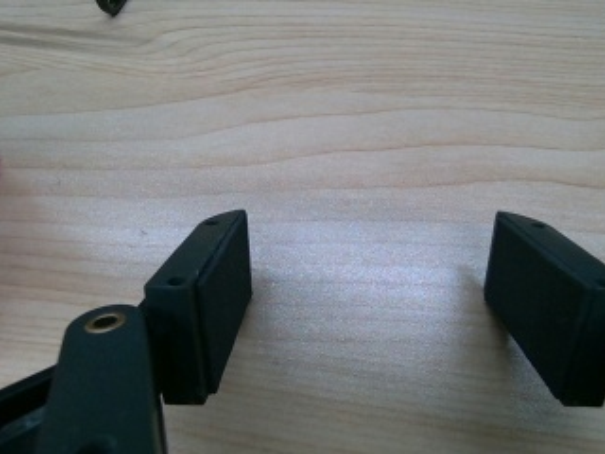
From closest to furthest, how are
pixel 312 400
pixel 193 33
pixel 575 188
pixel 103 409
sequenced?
1. pixel 103 409
2. pixel 312 400
3. pixel 575 188
4. pixel 193 33

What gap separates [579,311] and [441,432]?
4.5 centimetres

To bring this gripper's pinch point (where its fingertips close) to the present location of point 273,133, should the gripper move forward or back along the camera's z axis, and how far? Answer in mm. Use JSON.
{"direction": "forward", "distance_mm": 23}

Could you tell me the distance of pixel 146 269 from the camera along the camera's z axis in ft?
0.372

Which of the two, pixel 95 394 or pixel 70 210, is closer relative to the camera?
pixel 95 394

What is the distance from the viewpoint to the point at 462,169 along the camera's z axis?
4.82 inches

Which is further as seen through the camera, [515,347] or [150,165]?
[150,165]

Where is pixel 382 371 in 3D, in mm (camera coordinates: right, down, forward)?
(19, 34, 96)

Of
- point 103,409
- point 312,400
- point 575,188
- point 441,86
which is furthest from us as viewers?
point 441,86

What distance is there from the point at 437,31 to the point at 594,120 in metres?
0.065

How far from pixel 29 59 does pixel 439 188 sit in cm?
15.4

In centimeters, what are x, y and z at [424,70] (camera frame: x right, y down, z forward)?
(4.4, -5.6, 14.4)

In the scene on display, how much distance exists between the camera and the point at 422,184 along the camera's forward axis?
0.396ft

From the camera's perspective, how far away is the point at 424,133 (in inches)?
5.12

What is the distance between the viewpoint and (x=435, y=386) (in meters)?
0.094

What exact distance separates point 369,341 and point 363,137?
0.213 feet

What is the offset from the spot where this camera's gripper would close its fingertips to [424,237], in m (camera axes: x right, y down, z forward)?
(0.016, -0.004, 0.001)

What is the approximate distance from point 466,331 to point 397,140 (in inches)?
2.45

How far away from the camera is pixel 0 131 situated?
0.141 metres

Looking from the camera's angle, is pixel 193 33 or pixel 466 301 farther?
pixel 193 33

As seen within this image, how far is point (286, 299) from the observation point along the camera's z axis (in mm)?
107

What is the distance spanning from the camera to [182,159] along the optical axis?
0.131 meters

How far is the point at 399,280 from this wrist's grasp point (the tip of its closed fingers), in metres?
0.012

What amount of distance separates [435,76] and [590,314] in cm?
10.6

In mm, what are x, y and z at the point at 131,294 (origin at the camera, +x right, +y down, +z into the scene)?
(-44, 17, 110)

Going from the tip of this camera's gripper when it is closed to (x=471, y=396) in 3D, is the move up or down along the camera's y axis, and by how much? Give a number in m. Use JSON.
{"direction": "down", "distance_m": 0.033}

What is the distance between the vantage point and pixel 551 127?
12.8 centimetres
